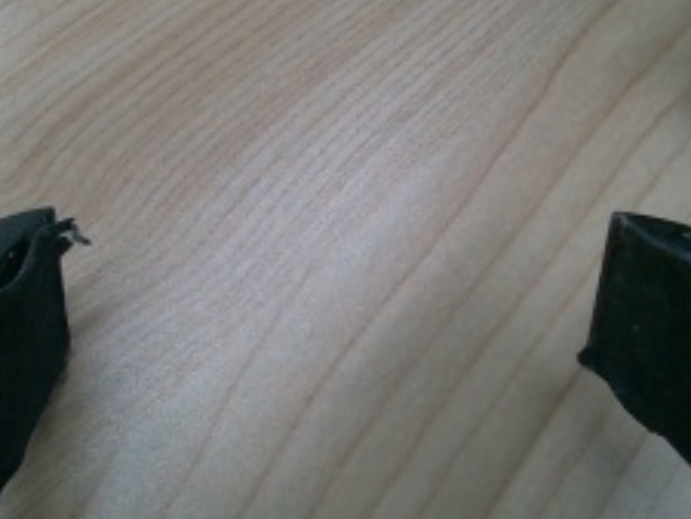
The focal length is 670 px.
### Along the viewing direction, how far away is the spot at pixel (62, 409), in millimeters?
93 millimeters

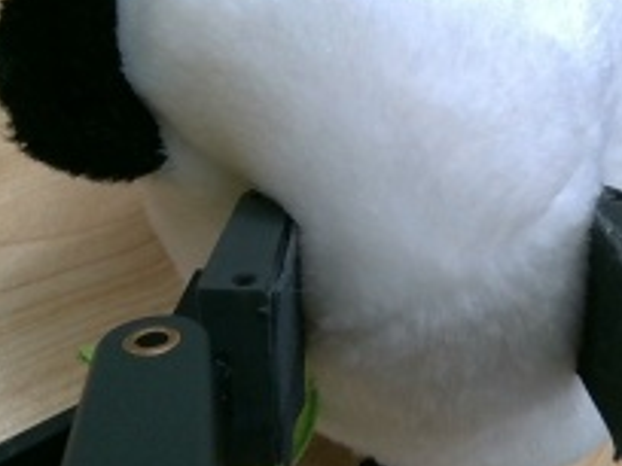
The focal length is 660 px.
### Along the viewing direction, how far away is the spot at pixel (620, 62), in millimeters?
88 millimeters

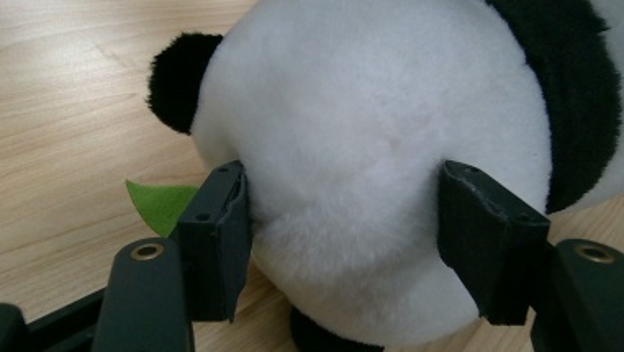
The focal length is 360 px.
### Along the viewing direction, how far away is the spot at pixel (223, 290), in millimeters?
71 millimeters

